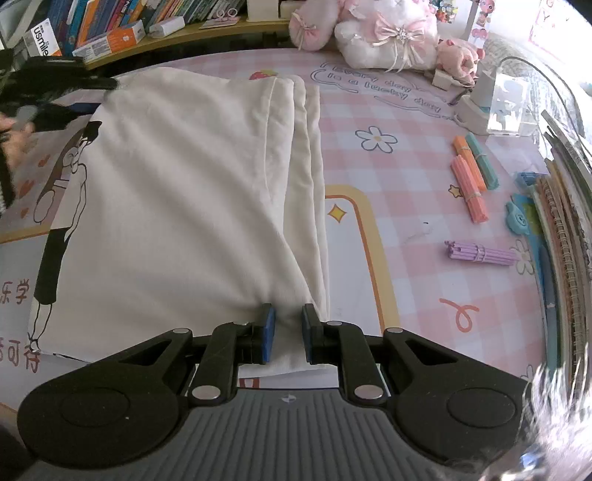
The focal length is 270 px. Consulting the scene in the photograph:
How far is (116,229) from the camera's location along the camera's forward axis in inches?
6.48

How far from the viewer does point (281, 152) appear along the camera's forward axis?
193mm

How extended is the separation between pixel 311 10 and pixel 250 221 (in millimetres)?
367

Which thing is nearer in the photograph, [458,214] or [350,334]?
[350,334]

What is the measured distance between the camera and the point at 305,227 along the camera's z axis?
168 millimetres

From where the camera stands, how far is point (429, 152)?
251mm

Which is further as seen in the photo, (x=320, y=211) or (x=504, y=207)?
(x=504, y=207)

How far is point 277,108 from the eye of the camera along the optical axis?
0.218 m

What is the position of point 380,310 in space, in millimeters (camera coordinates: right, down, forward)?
(65, 44, 177)

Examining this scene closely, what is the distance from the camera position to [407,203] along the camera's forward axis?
219 millimetres

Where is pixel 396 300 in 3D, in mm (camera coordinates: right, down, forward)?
(77, 39, 180)

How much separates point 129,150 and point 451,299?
0.280 metres

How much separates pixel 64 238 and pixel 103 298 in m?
0.074

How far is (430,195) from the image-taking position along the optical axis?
0.224 metres

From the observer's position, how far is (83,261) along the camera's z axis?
15.9cm

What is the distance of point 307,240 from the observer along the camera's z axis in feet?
0.537

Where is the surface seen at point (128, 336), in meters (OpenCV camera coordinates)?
(-0.098, 0.056, 0.144)

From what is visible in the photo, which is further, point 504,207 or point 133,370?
point 504,207

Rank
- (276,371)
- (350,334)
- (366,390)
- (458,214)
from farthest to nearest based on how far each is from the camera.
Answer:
(458,214), (276,371), (350,334), (366,390)

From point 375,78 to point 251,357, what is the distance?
384 mm

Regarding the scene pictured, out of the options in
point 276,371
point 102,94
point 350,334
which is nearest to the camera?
point 350,334

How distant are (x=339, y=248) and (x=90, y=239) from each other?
0.609 ft
